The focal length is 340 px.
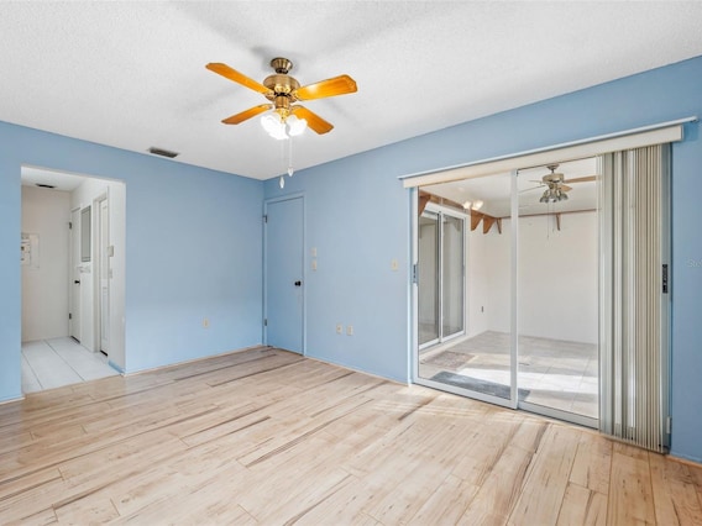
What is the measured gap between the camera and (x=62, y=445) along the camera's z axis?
227cm

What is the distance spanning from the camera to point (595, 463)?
220 cm

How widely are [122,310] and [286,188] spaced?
2568mm

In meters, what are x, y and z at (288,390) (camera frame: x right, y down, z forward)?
(-0.63, 1.27, 3.35)

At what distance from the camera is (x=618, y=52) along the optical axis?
2145 millimetres

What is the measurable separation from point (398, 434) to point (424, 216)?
2254 mm

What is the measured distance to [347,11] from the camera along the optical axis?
1.72 m

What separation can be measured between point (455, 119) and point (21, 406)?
4613 mm

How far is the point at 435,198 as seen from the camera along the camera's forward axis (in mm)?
3795

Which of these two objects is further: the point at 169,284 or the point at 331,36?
the point at 169,284

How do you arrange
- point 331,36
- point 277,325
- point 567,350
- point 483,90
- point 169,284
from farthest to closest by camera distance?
point 277,325, point 169,284, point 567,350, point 483,90, point 331,36

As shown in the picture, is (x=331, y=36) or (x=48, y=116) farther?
(x=48, y=116)

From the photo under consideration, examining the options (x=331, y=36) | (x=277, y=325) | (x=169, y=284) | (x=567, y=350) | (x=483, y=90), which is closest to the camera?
(x=331, y=36)

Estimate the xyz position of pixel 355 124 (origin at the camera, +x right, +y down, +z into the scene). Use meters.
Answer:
(0.03, -1.28, 3.13)

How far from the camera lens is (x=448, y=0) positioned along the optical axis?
1.68 m

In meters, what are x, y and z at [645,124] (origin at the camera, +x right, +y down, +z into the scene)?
(1.97, -0.93, 2.37)

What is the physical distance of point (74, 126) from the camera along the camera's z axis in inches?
119

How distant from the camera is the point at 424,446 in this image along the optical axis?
2384 mm

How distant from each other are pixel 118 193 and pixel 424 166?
140 inches

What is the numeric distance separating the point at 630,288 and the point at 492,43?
1.88 m

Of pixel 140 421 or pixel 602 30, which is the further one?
pixel 140 421

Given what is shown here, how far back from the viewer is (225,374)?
379cm

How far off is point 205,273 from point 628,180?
4.43m
